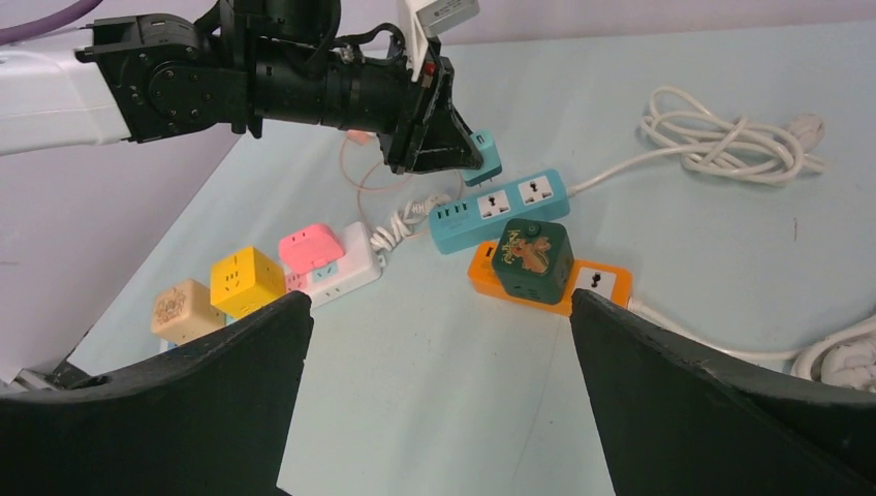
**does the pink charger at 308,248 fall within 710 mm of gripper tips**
Yes.

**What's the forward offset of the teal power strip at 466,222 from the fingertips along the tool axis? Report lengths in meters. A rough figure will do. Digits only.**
0.26

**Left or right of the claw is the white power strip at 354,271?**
left

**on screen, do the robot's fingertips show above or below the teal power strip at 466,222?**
Below.

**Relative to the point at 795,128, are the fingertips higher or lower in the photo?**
Lower.

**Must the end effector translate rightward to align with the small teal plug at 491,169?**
Yes.

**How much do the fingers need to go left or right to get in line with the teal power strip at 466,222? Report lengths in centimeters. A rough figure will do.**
right by 3

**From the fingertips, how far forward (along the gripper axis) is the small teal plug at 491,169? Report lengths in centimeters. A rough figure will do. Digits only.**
26

